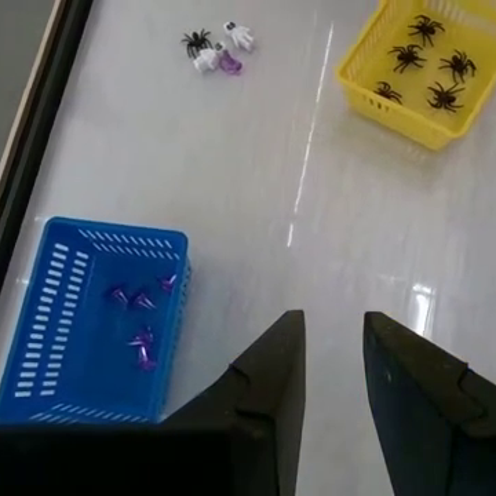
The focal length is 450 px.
[request] Would moving the black spider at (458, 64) a bit to the left, as the camera sees it, bring it sideways closer to the white skeleton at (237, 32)?
[reply] yes
[request] Which direction, left or right from the camera's perspective, does the white skeleton travel if someone pushes it directly toward the black spider?
[reply] right
[request] On which side should I place a label so it sits over the yellow basket at (485, 22), left or right?
[reply] right
